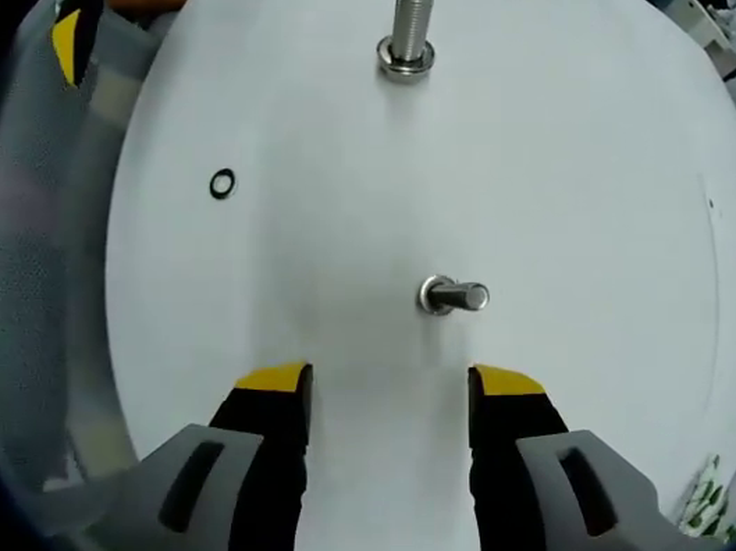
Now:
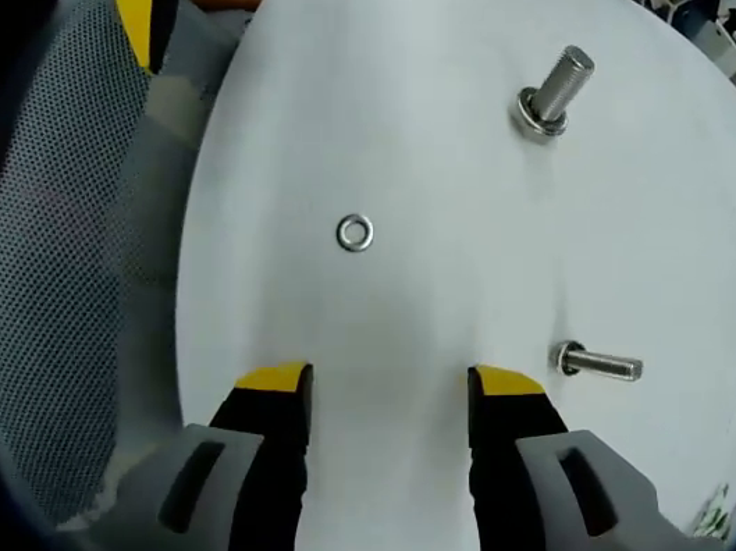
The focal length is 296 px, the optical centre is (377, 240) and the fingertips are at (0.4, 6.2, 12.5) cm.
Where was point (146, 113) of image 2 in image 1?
[91, 108]
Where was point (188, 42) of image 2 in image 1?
[117, 50]
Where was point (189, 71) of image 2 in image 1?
[124, 71]
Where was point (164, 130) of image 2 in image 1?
[102, 122]
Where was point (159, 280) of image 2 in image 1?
[93, 249]
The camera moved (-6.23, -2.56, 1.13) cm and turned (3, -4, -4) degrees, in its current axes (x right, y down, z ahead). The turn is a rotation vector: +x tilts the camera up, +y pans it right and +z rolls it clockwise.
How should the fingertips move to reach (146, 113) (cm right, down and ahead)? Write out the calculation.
Same point in image 1: (91, 108)
Lens distortion: too large to triangulate
Depth ≈ 14.2 cm
Right of the camera ≈ -15.7 cm
Down from the camera ≈ -8.7 cm
From the fingertips = (right, down, depth) − fingertips = (-15.7, -8.7, 14.2) − (0.4, 6.2, 12.5) = (-16.1, -14.9, 1.7) cm
Between the fingers? no
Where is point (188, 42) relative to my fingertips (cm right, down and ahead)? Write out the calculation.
Same point in image 1: (117, 50)
Lens distortion: too large to triangulate
Depth ≈ 15.7 cm
Right of the camera ≈ -14.8 cm
Down from the camera ≈ -15.5 cm
From the fingertips = (right, down, depth) − fingertips = (-14.8, -15.5, 15.7) − (0.4, 6.2, 12.5) = (-15.2, -21.7, 3.2) cm
Between the fingers? no
